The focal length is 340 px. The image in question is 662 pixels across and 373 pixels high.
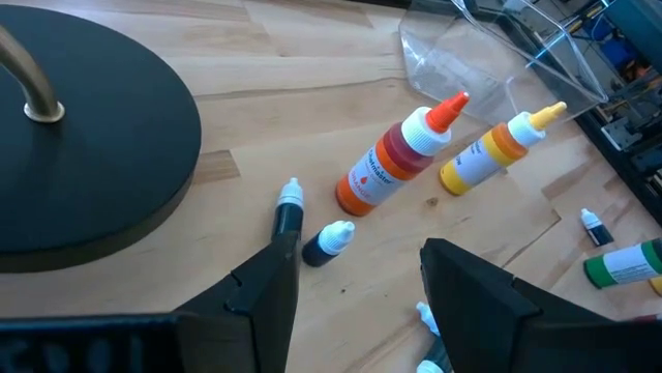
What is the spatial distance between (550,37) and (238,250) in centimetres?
60.1

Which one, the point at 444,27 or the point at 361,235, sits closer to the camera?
the point at 361,235

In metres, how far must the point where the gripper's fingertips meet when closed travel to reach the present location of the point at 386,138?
0.135

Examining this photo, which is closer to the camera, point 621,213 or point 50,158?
point 50,158

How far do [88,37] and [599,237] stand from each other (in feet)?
1.947

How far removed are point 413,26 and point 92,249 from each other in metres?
0.443

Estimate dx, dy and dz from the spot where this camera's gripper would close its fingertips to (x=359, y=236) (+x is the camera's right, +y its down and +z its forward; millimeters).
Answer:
(11, 18, 165)

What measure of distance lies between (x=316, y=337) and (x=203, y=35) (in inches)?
10.45

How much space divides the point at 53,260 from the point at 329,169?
195 mm

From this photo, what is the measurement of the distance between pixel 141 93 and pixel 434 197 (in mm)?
271

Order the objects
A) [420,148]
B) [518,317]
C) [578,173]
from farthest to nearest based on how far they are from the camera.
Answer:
1. [578,173]
2. [420,148]
3. [518,317]

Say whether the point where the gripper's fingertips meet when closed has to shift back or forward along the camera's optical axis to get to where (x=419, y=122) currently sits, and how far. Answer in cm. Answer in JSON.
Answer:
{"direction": "forward", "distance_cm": 10.2}

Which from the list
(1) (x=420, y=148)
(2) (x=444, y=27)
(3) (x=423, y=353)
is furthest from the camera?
(2) (x=444, y=27)

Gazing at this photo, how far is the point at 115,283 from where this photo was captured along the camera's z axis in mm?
180

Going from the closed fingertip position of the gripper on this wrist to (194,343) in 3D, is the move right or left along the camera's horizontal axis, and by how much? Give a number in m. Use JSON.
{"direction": "left", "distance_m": 0.026}

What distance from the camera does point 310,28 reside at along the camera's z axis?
379 millimetres

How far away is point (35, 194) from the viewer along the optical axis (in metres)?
0.158

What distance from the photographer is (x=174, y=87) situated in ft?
0.736

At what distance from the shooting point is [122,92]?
205 mm

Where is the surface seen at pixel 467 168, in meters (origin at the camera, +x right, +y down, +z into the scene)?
(0.134, -0.023, 0.336)

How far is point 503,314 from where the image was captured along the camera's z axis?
65 millimetres

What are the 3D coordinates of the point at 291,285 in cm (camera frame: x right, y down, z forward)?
(-1.1, 2.4, 8.7)

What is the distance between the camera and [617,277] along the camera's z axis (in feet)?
1.272

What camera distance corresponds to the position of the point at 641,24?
2.903ft

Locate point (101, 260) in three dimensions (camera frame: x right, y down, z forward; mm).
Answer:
(-127, 38, 182)

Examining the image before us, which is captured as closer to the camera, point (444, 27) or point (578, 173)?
point (444, 27)

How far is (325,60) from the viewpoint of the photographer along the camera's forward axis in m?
0.364
